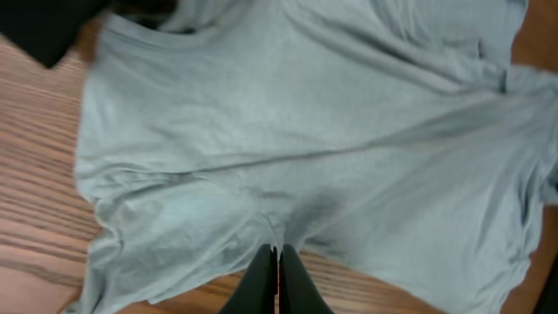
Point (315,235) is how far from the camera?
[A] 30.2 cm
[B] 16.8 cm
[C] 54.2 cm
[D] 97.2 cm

A

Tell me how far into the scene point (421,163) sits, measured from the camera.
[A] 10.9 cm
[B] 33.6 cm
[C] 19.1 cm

B

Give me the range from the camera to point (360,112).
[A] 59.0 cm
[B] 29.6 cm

B

